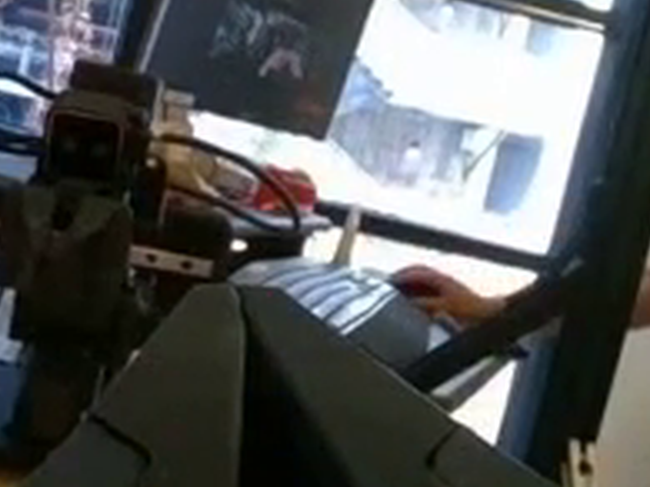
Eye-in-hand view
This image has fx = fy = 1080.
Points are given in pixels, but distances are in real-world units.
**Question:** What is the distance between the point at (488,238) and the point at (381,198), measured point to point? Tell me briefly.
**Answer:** About 0.35m.

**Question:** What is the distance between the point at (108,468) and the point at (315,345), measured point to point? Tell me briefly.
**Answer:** About 0.03m.

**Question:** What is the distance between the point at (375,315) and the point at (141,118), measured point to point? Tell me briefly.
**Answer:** About 0.61m.

